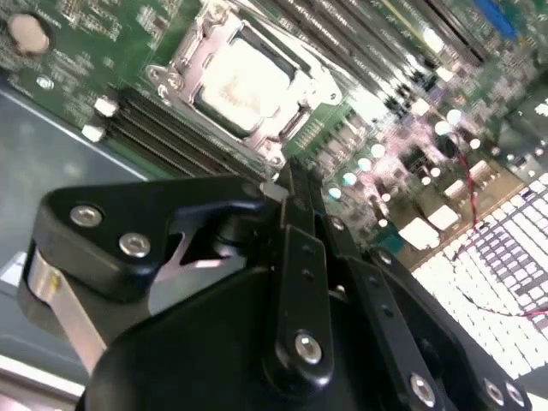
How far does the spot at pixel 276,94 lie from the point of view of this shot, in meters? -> The camera is 0.202 m from the spot at pixel 276,94.
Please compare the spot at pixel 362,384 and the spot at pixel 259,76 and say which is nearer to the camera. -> The spot at pixel 362,384, I think.
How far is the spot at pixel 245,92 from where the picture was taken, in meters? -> The camera is 0.201 m from the spot at pixel 245,92.
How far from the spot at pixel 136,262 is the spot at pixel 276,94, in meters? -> It's about 0.158 m.
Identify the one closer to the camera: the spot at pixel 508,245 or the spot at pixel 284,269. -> the spot at pixel 284,269
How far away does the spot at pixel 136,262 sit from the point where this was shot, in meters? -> Approximately 0.068 m.
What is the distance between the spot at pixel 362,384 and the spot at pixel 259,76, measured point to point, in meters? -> 0.171 m
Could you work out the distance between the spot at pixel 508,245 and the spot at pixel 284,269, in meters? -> Roughly 0.169 m in a straight line.
